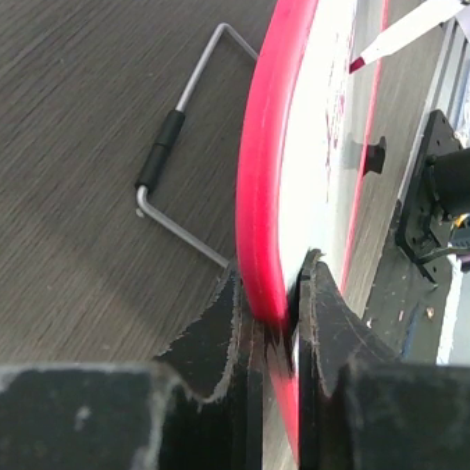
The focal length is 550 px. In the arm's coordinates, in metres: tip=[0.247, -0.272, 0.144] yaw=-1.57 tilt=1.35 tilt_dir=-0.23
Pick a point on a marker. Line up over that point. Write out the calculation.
Marker: at (413, 24)
Spot straight below the gripper: (53, 326)
Gap right in the image ~ 0.038 m
Gap up in the image ~ 0.090 m
Image right, in the arm's axes = (cos(yaw), sin(yaw)) = (cos(-1.57), sin(-1.57)) = (0.001, -1.000)
Image up, in the arm's axes = (-sin(yaw), cos(yaw)) = (1.000, 0.001)
Move = gap right * image right + gap up * image up = 0.038 * (0.001, -1.000) + 0.090 * (1.000, 0.001) = (0.090, -0.038) m
Target = tip + move = (0.247, -0.272) + (0.090, -0.038) = (0.337, -0.310) m
Distance to move = sqrt(0.090**2 + (-0.038)**2) = 0.098 m
Lined up before the move (within 0.02 m)? 0.098 >= 0.02, so no
